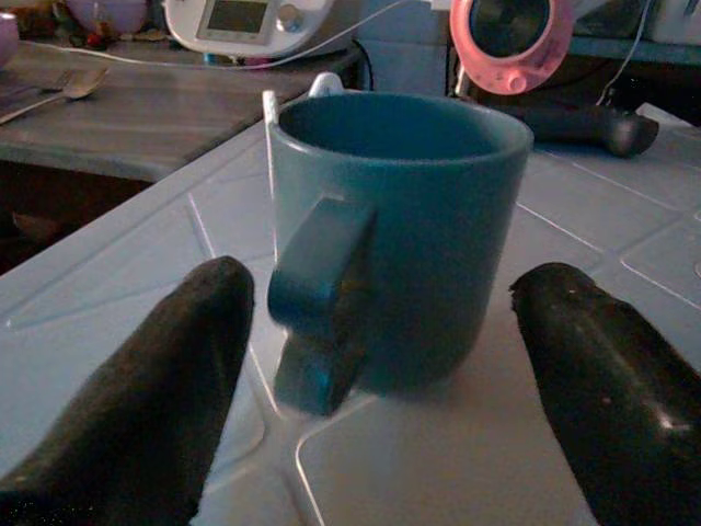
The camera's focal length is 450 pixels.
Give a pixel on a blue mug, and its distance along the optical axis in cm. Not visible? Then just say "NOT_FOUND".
390,237, 10 cm
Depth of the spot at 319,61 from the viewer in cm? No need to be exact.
73
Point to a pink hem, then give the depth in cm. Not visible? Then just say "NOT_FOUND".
NOT_FOUND
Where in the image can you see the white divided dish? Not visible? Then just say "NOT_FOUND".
NOT_FOUND
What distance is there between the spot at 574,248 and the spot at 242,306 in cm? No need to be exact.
23
